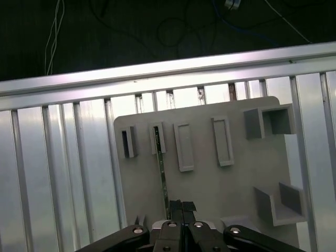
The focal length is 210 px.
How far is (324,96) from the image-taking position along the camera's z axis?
270mm

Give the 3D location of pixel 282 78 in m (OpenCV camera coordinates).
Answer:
(0.149, -0.065, 0.266)

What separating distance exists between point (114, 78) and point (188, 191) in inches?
6.67

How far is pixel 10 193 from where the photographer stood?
0.855 feet

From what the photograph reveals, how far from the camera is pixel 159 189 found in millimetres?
256

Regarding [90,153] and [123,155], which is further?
[90,153]

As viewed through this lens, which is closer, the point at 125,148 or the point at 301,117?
the point at 125,148

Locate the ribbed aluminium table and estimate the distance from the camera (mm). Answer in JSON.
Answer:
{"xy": [63, 173], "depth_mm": 262}

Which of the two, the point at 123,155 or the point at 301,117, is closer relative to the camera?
the point at 123,155

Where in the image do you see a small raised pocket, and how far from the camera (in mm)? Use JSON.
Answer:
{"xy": [162, 142], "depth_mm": 233}

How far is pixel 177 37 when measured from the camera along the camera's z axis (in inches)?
43.36

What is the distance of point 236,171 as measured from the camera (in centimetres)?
25.6

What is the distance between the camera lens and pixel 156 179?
0.839 ft

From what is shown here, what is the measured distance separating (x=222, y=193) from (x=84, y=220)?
0.579 ft

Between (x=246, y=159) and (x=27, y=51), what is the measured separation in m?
1.282

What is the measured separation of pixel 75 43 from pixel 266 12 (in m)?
1.037

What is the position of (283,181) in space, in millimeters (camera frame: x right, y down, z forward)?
(144, 65, 256)

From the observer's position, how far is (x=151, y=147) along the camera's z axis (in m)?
0.255

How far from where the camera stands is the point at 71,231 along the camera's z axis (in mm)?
261

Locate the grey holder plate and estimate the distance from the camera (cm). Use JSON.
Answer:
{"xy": [210, 199], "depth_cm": 25.5}
